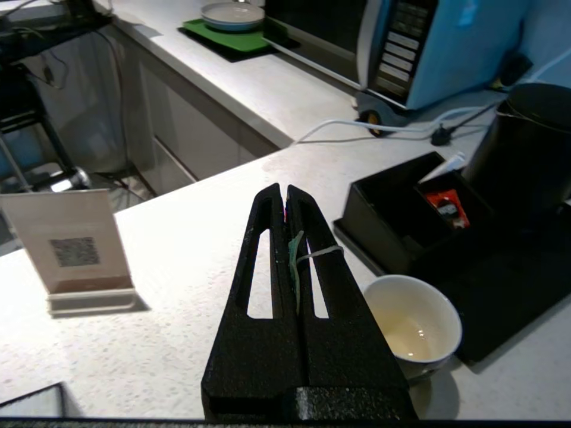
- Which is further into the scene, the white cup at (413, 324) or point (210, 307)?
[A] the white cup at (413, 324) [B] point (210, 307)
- [B] point (210, 307)
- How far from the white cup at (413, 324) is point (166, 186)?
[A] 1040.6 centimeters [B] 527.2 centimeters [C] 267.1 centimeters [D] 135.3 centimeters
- [D] 135.3 centimeters
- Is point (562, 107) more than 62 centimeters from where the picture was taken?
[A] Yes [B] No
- [B] No
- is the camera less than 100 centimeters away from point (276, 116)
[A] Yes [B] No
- [A] Yes
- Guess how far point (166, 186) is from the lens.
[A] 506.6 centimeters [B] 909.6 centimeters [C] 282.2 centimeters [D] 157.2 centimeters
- [D] 157.2 centimeters
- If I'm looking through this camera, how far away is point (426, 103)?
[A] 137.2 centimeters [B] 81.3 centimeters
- [B] 81.3 centimeters
